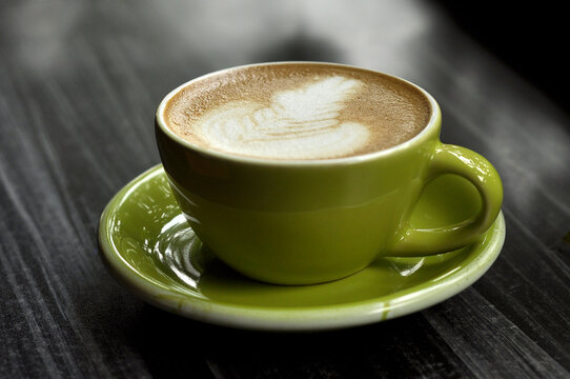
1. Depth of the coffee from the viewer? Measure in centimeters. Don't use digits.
forty-one centimetres
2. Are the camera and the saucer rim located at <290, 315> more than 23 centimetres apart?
yes
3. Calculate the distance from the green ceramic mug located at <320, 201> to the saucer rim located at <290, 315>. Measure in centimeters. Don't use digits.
four centimetres
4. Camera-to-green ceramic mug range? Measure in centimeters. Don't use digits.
thirty-seven centimetres
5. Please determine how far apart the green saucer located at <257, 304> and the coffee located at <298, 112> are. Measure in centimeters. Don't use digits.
eight centimetres
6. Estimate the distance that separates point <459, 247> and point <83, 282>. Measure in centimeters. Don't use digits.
fifteen centimetres
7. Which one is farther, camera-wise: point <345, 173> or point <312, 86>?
point <312, 86>
